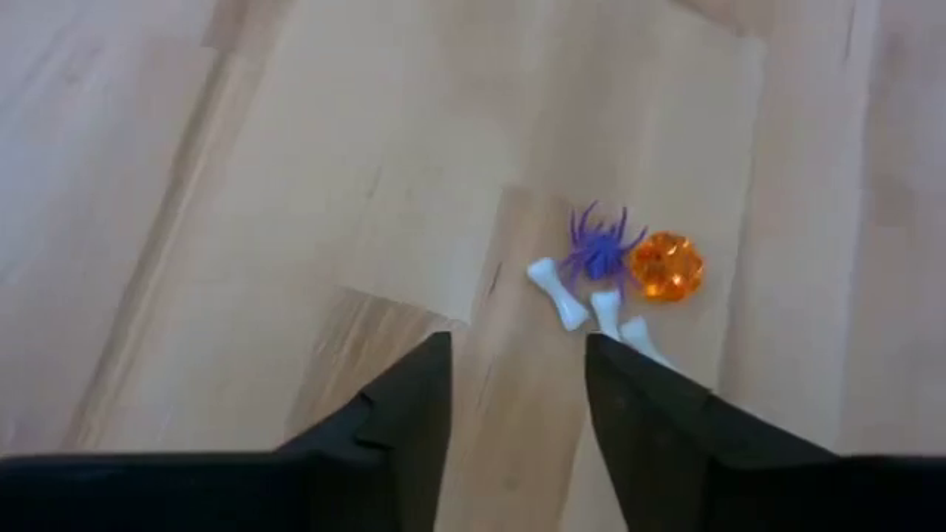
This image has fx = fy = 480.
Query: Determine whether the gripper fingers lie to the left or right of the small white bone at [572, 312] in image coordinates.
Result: left
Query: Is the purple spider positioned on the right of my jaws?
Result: yes
